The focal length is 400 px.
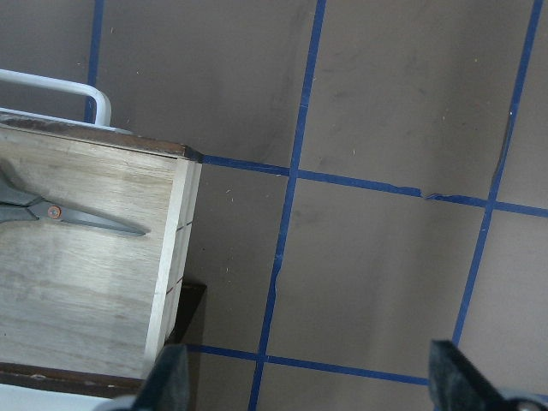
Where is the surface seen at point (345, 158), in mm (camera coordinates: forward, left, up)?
(464, -82, 56)

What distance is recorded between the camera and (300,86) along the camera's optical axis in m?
0.45

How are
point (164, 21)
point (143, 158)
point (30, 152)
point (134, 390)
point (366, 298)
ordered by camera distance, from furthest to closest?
point (366, 298), point (164, 21), point (30, 152), point (143, 158), point (134, 390)

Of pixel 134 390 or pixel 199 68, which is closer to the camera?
pixel 134 390

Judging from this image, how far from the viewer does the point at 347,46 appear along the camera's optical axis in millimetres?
444

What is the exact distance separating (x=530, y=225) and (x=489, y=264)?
2.60 inches

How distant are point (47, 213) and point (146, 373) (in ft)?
0.54

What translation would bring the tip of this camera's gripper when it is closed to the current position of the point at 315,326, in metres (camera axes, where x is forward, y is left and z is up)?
(0.337, -0.038, -0.092)

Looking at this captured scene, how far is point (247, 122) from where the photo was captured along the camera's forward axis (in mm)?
458

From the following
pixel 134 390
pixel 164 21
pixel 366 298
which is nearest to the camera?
pixel 134 390

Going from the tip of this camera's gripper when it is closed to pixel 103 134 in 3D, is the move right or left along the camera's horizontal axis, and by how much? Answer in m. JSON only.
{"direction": "left", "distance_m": 0.138}

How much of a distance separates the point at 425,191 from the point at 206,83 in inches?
11.14

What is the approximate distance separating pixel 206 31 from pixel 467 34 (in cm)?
29.0

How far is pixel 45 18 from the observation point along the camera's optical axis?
0.44 m

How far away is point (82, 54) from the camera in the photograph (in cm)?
44.8

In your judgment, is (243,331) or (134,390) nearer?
(134,390)

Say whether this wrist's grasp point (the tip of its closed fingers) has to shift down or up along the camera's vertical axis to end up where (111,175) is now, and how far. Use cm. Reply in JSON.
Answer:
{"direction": "up", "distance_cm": 8.6}

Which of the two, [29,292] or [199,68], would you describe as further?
[199,68]

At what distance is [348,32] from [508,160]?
237 mm

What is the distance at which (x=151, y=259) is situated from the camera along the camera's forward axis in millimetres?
360

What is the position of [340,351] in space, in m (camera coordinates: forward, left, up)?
(0.502, -0.082, -0.183)

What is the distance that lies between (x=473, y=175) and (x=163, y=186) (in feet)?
1.15

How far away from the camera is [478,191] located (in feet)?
1.54

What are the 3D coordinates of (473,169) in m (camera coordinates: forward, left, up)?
(0.465, -0.233, 0.044)

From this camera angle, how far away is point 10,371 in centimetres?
28.3

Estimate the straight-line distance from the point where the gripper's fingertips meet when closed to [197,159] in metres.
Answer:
0.22

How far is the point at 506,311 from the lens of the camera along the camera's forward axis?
1.616 feet
